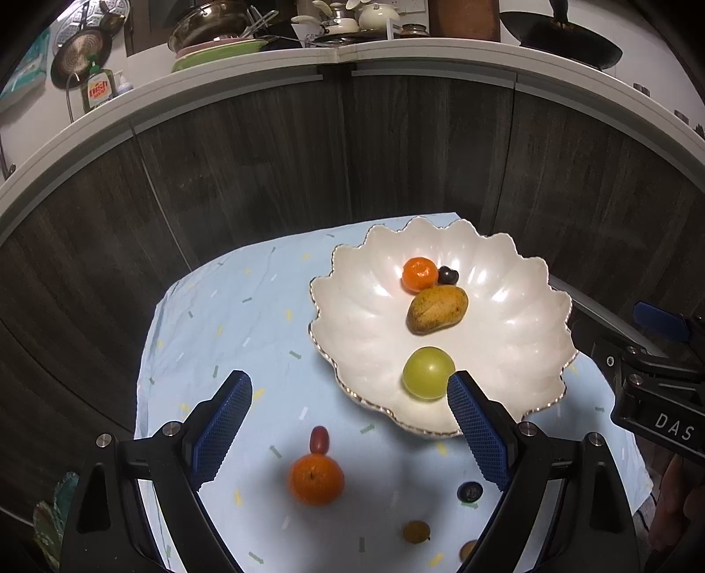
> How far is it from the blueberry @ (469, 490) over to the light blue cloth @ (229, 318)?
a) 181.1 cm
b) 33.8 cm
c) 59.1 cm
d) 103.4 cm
b
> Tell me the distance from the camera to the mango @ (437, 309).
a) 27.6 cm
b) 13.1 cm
a
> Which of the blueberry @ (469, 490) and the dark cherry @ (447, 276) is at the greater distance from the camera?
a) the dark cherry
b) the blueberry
a
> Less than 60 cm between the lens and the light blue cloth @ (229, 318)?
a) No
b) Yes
b
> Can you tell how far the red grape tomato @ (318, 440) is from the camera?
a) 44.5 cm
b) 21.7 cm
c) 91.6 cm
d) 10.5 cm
b
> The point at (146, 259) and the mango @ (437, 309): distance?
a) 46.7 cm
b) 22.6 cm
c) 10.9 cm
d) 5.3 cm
a
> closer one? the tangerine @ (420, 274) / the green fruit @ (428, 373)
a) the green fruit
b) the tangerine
a
